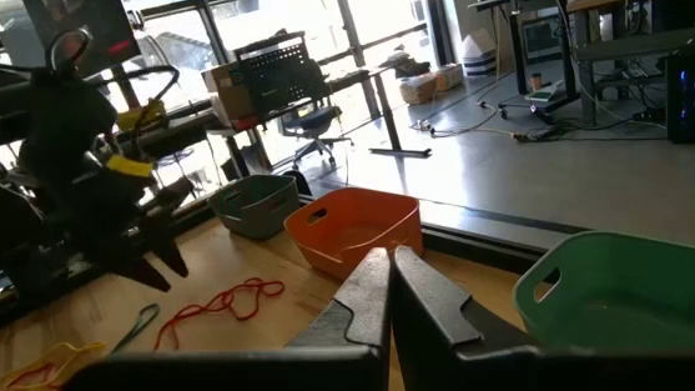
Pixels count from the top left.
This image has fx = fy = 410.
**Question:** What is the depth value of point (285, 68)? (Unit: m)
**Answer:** Depth: 2.42 m.

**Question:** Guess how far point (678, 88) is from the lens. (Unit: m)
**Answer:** 2.15 m.

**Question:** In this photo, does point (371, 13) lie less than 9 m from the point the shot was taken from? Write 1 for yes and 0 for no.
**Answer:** 1

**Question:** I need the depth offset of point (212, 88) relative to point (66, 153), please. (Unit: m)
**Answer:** 1.87 m farther.

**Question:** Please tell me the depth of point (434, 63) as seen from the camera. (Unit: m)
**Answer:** The camera is 5.12 m from point (434, 63).

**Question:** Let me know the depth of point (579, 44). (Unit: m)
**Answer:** Roughly 2.77 m.

